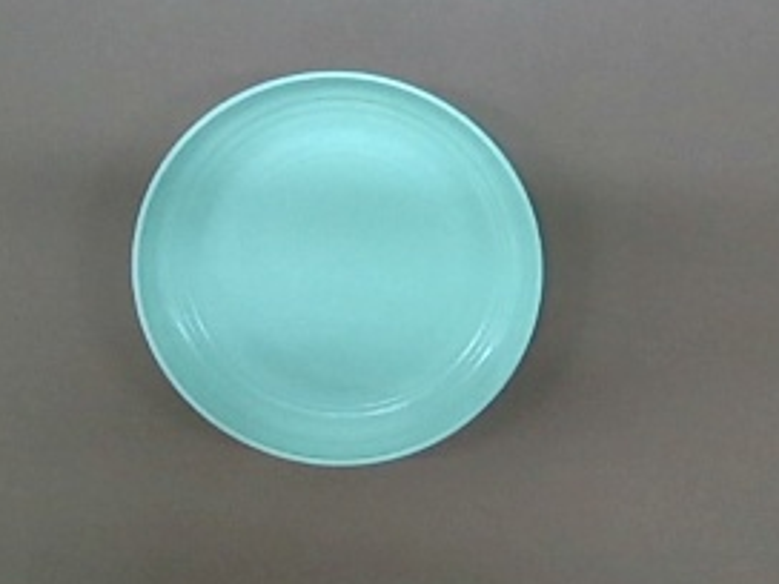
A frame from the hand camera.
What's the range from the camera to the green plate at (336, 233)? ~55.2 cm.
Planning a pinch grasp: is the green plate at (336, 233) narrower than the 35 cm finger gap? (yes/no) Yes.
